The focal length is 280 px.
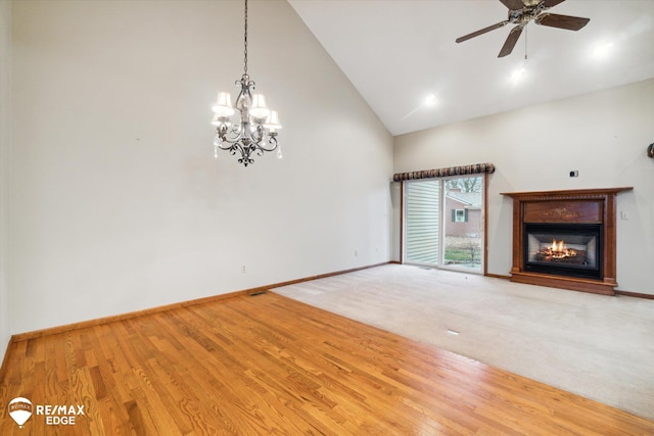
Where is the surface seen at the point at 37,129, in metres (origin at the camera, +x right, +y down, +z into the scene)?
(-3.07, -0.94, 3.01)

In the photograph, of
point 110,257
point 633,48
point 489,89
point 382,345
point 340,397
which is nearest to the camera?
point 340,397

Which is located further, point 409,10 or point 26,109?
point 409,10

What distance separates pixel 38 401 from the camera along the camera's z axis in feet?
6.43

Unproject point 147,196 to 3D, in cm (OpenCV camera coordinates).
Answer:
(-232, -28, 369)

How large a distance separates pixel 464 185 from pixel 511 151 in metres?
1.11

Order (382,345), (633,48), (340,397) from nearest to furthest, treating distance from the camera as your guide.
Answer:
(340,397) → (382,345) → (633,48)

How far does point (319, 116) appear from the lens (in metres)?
5.79

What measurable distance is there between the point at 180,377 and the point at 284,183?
3516 millimetres

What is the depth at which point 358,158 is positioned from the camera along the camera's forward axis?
262 inches

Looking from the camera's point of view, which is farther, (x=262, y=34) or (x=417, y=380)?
(x=262, y=34)

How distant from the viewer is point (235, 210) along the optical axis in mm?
4543

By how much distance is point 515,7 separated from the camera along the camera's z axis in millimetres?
2734

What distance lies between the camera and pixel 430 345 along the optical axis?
2811 millimetres

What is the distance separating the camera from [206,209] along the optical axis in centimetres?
423

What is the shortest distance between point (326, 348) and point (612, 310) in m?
4.02

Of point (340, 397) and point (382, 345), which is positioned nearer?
point (340, 397)

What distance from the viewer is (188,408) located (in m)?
1.91

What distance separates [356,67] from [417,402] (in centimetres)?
606

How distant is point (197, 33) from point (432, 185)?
18.6 ft

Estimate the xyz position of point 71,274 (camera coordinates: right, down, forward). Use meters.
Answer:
(-2.88, 0.63, 3.21)

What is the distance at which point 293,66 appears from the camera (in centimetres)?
531

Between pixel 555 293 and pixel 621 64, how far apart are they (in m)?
3.70
